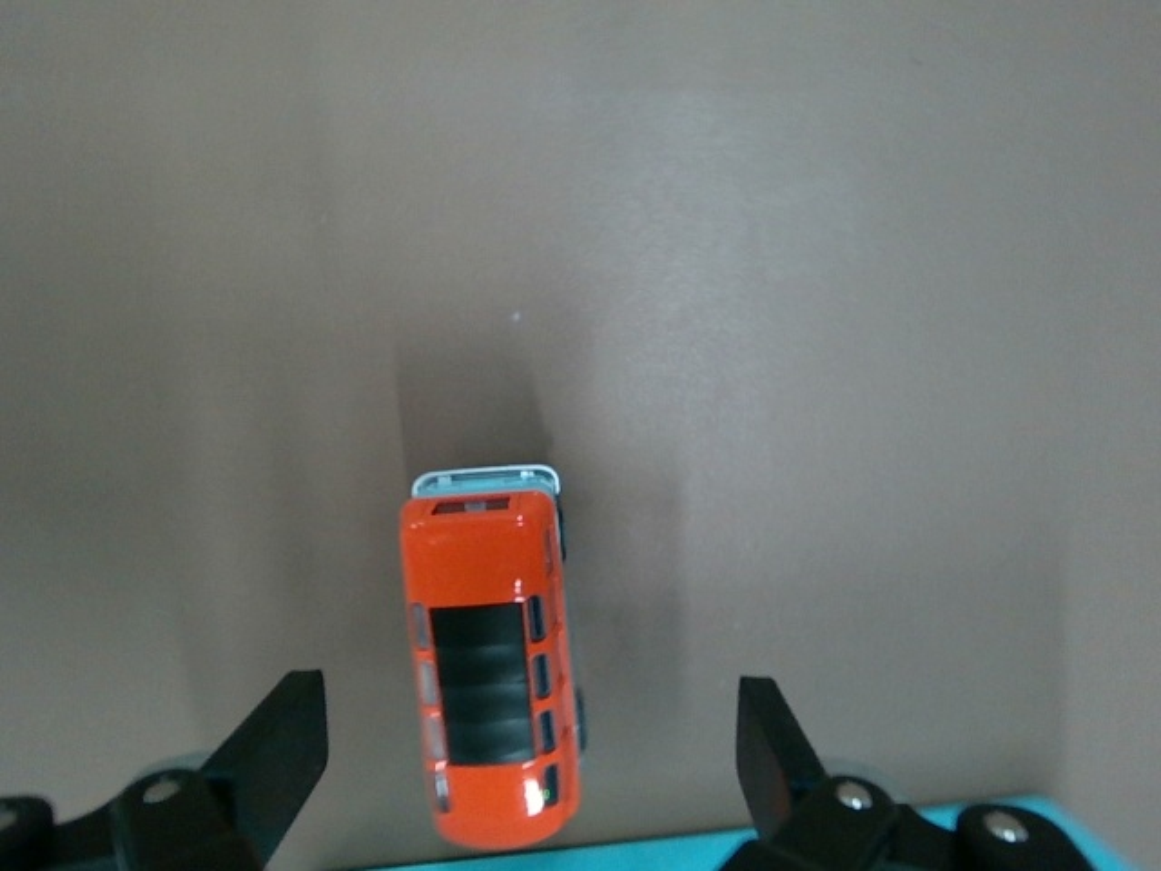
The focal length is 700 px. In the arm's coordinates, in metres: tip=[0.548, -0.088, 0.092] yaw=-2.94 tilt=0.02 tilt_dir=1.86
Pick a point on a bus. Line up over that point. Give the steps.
Bus: at (494, 666)
Where the gripper would land: (545, 631)
Offset right in the image ≈ -0.014 m
Offset up in the image ≈ -0.009 m
Image right, in the arm's axes = (cos(yaw), sin(yaw)) = (cos(-2.94), sin(-2.94)) = (-0.980, -0.200)
Image up, in the arm's axes = (-sin(yaw), cos(yaw)) = (0.200, -0.980)
Move = offset right × image right + offset up × image up = -0.014 × (-0.980, -0.200) + (-0.009) × (0.200, -0.980) = (0.012, 0.012) m
New position = tip + move = (0.548, -0.088) + (0.012, 0.012) = (0.560, -0.076) m
Distance to move = √(0.012² + 0.012²) = 0.017 m
Already lined up (within 0.02 m)? 0.017 < 0.02, so yes
